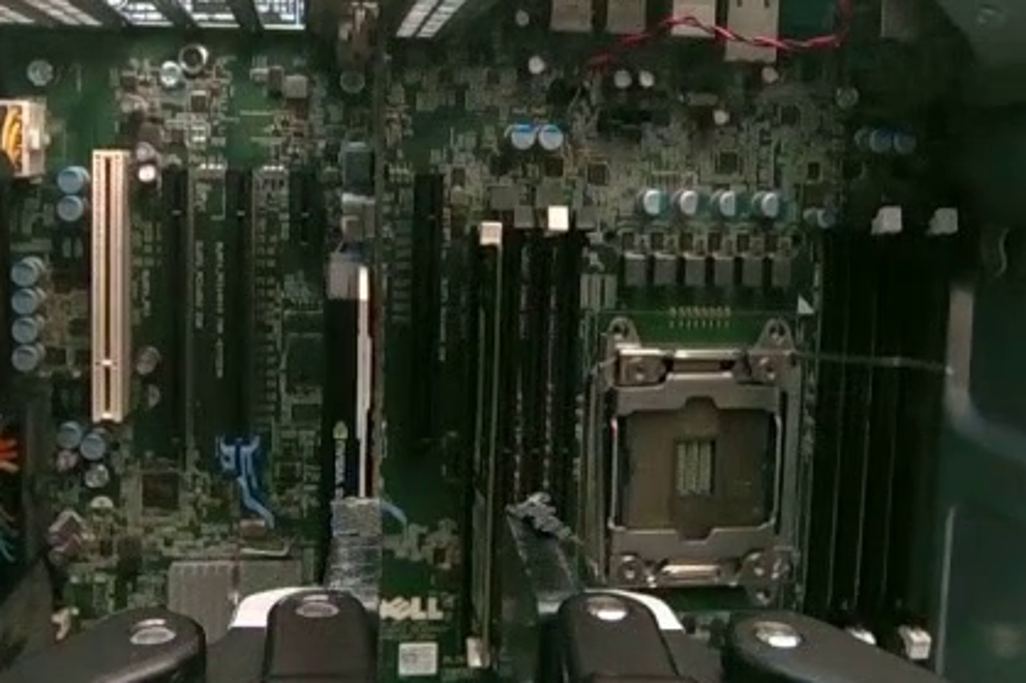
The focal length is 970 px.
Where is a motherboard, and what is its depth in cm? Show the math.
Pixel: (530, 290)
Edges: (35, 422), (815, 384)
Apparent size = sqrt((815 - 35)^2 + (422 - 384)^2) = 781 px
Real size ≈ 26.4 cm
Distance from the camera = focal length * real size / apparent size = 970 * 26.4 / 781 = 32.8 cm
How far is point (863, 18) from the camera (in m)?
0.325
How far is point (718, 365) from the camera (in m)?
0.330
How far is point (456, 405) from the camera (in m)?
0.324
